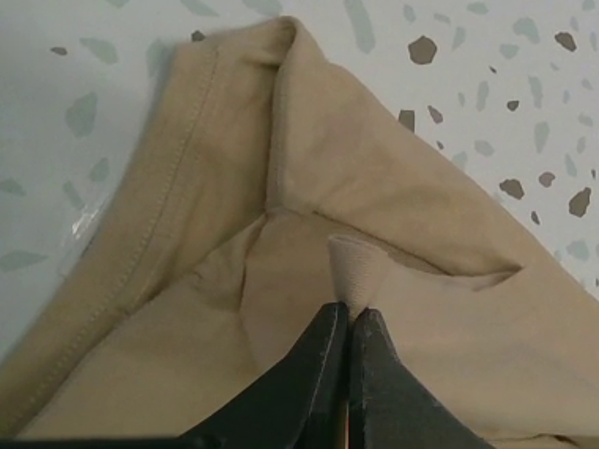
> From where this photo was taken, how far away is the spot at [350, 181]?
263 mm.
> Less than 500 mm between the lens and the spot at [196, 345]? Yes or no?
yes
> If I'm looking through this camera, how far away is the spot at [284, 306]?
249 mm, roughly.
